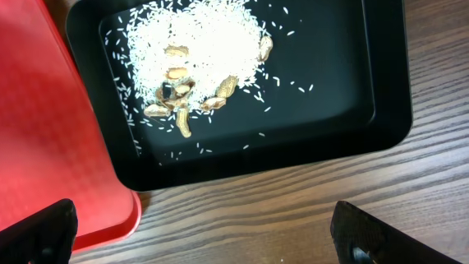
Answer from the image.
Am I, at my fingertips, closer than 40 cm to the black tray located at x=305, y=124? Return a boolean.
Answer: True
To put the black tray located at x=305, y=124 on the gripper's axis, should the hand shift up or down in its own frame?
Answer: Down
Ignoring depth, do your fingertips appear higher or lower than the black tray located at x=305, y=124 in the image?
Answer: Lower
